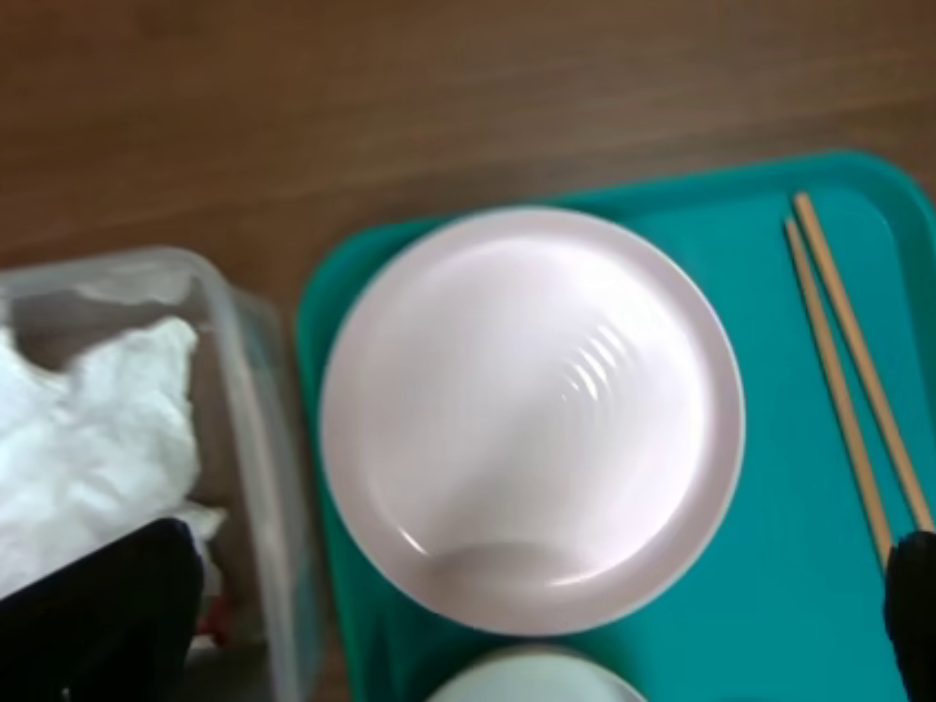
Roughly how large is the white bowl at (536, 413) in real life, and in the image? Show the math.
Real span ≈ 18.9 cm
Edge pixels: (532, 209), (532, 634)
Span in the image = 634 − 209 = 425 px
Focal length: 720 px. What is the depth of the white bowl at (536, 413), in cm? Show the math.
Distance from the camera = focal length × real span ÷ span in the image = 720 × 18.9 ÷ 425 = 32.0 cm
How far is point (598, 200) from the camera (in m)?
0.336
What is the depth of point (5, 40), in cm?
34.0
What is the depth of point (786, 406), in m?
0.348
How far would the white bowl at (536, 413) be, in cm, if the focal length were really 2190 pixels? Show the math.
Distance from the camera = focal length × real span ÷ span in the image = 2190 × 18.9 ÷ 425 = 97.4 cm
